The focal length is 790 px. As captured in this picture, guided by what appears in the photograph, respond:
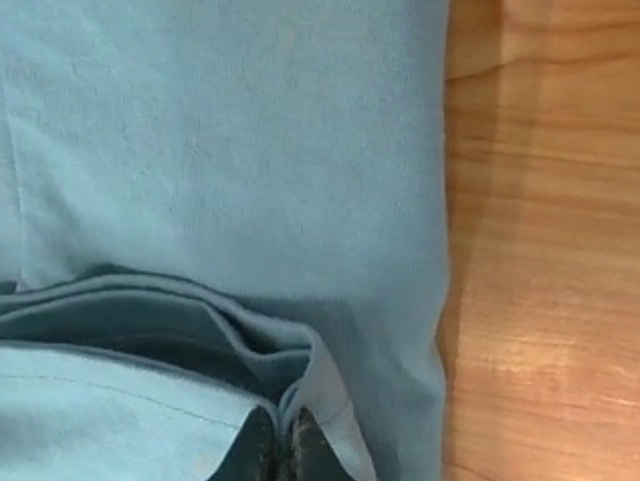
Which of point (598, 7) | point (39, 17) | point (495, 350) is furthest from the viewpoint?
point (495, 350)

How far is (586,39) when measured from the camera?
0.125 m

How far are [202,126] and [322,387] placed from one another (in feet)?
0.188

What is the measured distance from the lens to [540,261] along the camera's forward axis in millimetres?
151

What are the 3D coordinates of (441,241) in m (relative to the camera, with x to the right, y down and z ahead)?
(0.022, 0.000, 0.146)

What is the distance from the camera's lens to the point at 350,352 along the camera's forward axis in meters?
0.162

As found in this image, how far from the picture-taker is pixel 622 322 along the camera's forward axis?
0.501 feet

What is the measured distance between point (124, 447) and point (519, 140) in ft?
0.401

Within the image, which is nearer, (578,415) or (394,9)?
(394,9)

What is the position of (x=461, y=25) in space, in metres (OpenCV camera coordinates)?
(0.023, -0.034, 0.130)

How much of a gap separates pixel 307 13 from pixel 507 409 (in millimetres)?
99

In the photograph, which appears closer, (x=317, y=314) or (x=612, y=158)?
(x=612, y=158)

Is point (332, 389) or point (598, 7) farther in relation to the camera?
point (332, 389)

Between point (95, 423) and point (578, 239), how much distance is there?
0.400ft

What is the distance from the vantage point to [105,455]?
19.8cm

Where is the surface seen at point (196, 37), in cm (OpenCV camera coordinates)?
(-2.1, -3.4, 13.5)

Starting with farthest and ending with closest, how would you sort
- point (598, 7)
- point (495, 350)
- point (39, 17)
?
point (495, 350), point (39, 17), point (598, 7)

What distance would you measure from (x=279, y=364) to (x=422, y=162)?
0.172 ft

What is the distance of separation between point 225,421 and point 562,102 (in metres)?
0.095

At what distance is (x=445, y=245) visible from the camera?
0.483ft

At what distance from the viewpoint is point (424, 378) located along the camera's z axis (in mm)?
166

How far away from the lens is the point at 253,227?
151 millimetres

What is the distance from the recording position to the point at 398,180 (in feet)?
0.455
